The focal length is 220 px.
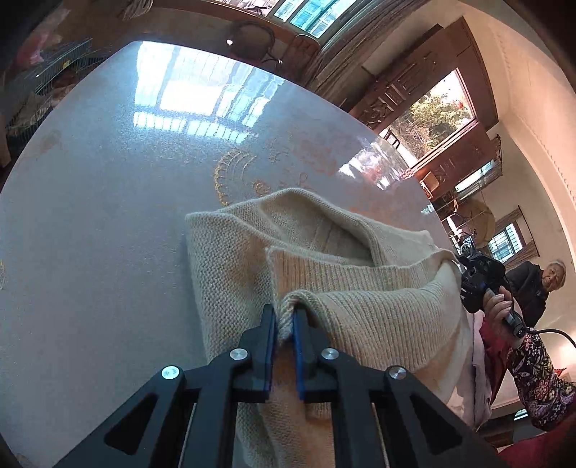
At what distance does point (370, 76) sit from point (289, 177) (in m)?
2.96

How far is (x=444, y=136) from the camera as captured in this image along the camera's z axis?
10.140ft

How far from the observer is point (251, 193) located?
0.20 m

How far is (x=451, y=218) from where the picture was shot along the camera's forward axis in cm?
429.3

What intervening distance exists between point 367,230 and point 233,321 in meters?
0.16

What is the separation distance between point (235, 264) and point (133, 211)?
89 millimetres

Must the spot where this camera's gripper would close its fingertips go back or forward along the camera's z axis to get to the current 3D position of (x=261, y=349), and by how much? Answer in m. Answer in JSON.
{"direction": "back", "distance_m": 0.041}

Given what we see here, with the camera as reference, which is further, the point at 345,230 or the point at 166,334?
the point at 345,230

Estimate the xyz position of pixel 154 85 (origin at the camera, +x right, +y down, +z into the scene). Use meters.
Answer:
(-0.182, -0.232, 0.204)

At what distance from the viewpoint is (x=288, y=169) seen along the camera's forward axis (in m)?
0.26

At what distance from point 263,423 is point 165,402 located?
0.07 metres

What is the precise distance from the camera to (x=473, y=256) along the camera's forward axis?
0.994 feet

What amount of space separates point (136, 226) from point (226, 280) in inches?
3.07

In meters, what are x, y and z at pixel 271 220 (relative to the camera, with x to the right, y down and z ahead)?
(-0.011, -0.025, 0.185)

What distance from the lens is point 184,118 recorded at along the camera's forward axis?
0.678 ft

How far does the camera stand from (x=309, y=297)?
13.2cm

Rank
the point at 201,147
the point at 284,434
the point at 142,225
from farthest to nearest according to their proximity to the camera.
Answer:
the point at 201,147, the point at 142,225, the point at 284,434

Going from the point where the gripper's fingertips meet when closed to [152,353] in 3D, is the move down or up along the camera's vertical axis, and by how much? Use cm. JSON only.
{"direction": "down", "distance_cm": 2.4}

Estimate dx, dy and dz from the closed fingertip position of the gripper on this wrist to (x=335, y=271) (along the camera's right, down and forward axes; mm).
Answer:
(42, -19, 44)

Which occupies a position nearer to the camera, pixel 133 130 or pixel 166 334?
pixel 166 334

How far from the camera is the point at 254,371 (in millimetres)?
77

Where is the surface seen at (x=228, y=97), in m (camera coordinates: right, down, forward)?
(-0.086, -0.238, 0.275)

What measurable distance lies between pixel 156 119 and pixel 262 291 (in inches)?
8.61

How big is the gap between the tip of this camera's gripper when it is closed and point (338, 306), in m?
0.04

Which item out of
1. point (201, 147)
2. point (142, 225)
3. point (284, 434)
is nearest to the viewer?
point (284, 434)

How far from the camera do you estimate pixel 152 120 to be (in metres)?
0.18
